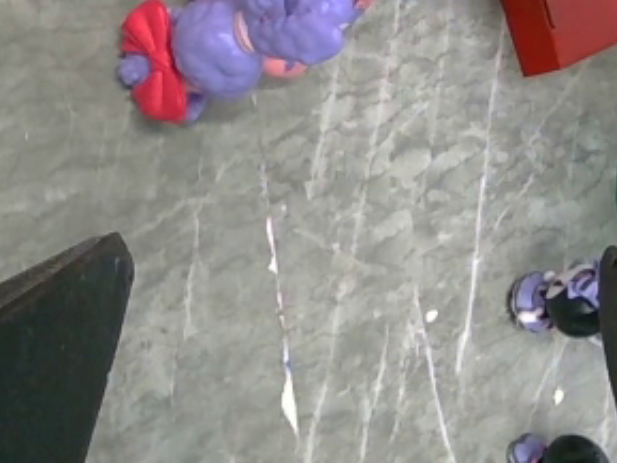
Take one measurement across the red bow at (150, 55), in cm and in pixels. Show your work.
Real span ≈ 4.1 cm
Opposite edges: (140, 5), (165, 120)
Span in the image = sqrt((165 - 140)^2 + (120 - 5)^2) = 118 px
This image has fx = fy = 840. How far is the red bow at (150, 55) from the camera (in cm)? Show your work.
Distance from the camera = focal length * real span / span in the image = 840 * 4.1 / 118 = 29.2 cm
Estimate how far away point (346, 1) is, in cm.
30.4
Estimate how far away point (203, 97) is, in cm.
30.4
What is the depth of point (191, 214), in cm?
31.6
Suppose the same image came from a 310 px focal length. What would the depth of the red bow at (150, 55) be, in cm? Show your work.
Distance from the camera = focal length * real span / span in the image = 310 * 4.1 / 118 = 10.8 cm
